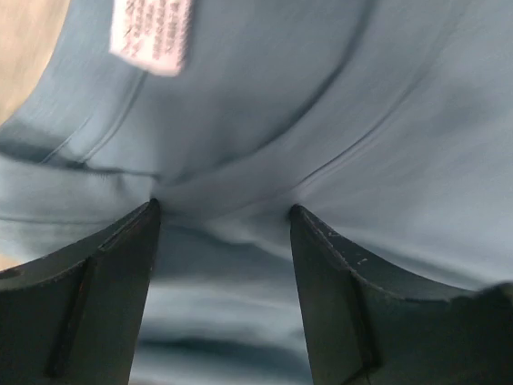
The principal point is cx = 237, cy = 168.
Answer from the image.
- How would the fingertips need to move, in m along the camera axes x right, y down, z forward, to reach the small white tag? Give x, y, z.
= (-0.018, -0.066, -0.049)
